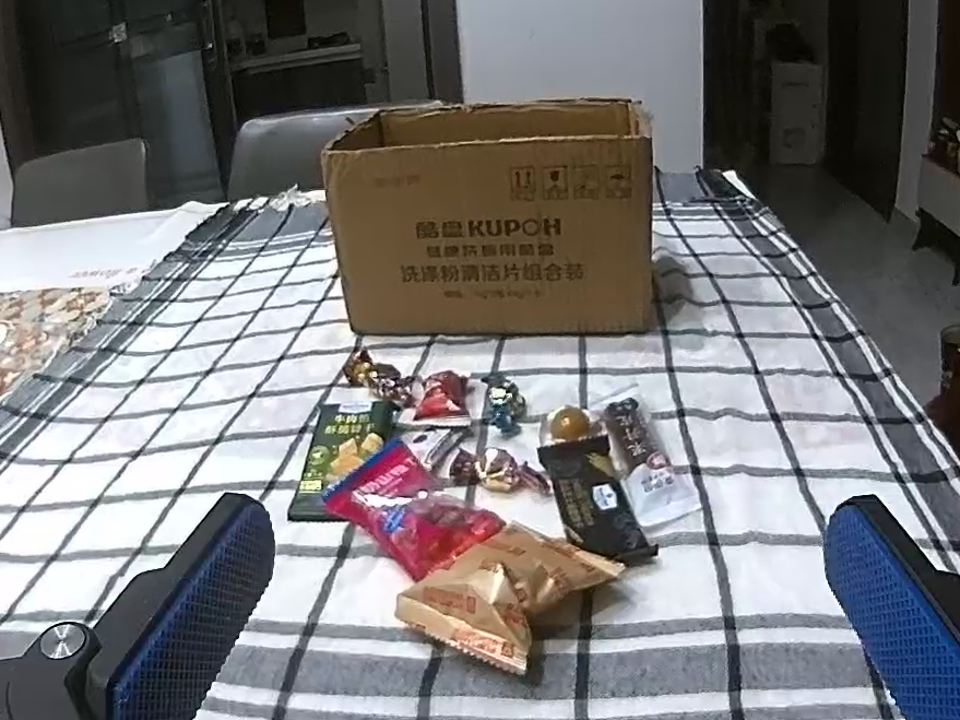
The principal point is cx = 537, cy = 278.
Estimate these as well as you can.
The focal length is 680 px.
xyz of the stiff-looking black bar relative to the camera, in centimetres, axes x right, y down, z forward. [2.4, 10.1, 33.0]
